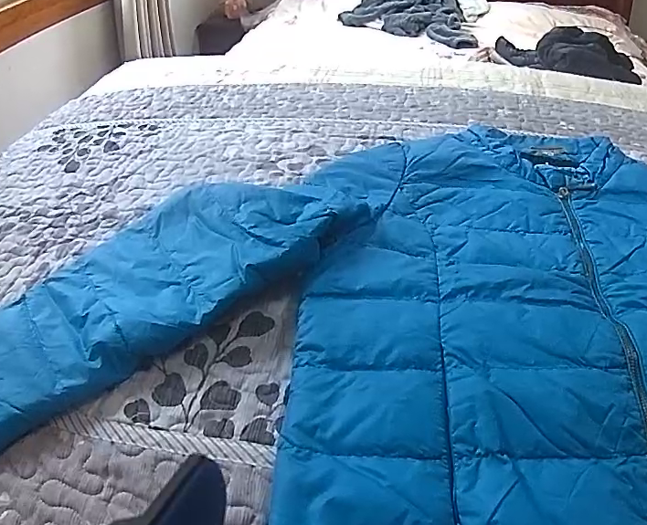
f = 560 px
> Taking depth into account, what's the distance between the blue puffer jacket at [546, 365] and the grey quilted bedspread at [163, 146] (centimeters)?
56.3cm
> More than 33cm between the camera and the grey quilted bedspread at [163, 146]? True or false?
true
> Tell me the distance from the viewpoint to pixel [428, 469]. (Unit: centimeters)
29.9cm
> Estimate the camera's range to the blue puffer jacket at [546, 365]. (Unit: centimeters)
33.9cm
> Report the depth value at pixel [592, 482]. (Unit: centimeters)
27.4cm
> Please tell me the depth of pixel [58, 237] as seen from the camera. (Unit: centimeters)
56.3cm
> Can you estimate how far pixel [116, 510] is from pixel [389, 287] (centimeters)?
25.3cm
